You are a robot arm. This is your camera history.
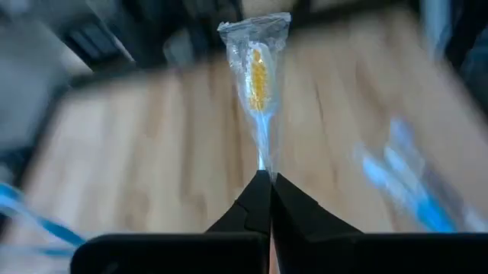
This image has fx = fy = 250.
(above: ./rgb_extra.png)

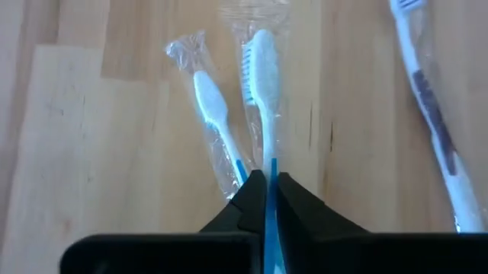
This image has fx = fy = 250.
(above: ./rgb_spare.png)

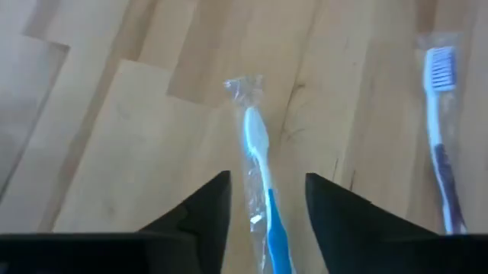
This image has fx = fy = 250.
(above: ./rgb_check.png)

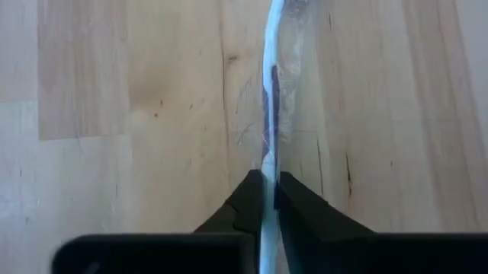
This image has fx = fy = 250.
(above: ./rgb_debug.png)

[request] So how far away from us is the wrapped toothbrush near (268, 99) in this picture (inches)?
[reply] Around 4.0 in.
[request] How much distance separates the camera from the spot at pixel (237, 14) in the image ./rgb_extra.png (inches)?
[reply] The camera is 18.9 in from the spot at pixel (237, 14) in the image ./rgb_extra.png.
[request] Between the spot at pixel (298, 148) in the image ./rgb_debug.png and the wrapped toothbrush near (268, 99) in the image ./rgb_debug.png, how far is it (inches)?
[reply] I get 0.9 in.
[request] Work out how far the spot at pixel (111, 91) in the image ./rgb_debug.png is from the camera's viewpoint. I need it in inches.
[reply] It's roughly 4.1 in from the lens.
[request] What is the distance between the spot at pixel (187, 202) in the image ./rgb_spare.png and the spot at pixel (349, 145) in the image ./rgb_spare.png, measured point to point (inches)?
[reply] Looks like 3.9 in.
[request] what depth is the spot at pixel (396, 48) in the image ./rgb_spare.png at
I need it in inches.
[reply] 5.9 in.
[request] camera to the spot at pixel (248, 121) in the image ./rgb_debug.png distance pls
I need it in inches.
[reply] Around 4.0 in.
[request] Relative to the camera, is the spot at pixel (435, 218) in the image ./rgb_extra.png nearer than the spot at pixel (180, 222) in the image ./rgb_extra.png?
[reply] yes
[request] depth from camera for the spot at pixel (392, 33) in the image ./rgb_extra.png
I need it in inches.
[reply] It's about 15.7 in away.
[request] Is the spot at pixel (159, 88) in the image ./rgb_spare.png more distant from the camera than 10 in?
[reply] no
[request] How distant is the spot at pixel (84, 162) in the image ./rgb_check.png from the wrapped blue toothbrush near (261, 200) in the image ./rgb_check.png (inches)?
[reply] ~5.0 in
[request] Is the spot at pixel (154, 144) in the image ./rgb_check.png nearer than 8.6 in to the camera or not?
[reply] yes
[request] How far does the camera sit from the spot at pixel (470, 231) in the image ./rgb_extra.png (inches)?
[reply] It's about 9.5 in away.
